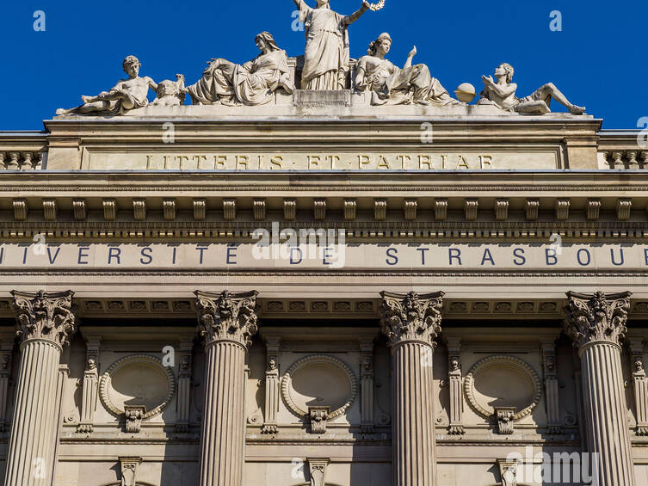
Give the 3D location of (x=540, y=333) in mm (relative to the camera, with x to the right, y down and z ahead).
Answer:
(4519, 1884, 30541)

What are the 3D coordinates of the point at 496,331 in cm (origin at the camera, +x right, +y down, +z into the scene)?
(361, 185, 3056)

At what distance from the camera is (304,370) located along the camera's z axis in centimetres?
3051

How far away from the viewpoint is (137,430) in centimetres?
2959

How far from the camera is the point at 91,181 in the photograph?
100ft

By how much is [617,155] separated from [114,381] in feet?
38.7

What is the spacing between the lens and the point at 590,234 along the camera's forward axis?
100.0ft

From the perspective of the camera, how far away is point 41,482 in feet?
92.1

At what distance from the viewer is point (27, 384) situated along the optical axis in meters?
29.1

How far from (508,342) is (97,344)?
8.61 m

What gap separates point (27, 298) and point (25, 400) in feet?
7.44

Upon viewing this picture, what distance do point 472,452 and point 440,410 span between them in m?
1.13

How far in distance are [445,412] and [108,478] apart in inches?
274

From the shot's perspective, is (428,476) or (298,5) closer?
(428,476)

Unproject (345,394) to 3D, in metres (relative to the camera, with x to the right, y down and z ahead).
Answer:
(0.45, 3.14, 30.23)

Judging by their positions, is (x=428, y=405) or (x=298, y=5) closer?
(x=428, y=405)

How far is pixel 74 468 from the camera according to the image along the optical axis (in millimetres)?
29235

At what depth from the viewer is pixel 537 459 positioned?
29183mm

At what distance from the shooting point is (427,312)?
97.3 ft

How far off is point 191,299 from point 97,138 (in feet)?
15.7
